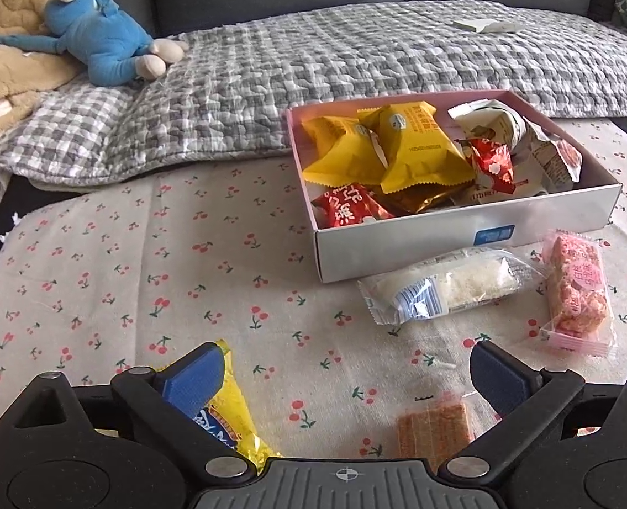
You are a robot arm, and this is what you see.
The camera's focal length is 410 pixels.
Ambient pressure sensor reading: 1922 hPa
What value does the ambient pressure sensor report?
The ambient pressure sensor reports 1922 hPa.
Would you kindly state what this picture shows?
The picture shows a gripper facing a box of wrapped snacks and several loose packets on a cherry-patterned cloth.
Estimate depth: the yellow packet at 232,413. Round it.
The z-distance from the camera to the yellow packet at 232,413 is 8 in.
What's the straight distance from the yellow packet at 232,413 over to the blue plush toy at 99,32? Round it.
The real-world distance between the yellow packet at 232,413 and the blue plush toy at 99,32 is approximately 27 in.
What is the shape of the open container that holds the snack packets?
The open container is rectangular.
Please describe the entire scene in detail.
An open box holding yellow, red and white snack packets rests on a surface covered with a cherry-print cloth, and several more wrapped items lie in front of it. Behind it is a grey and white checked quilted cover, with a blue plush toy at the upper left. The dark jaws of a gripper are visible along the bottom of the picture.
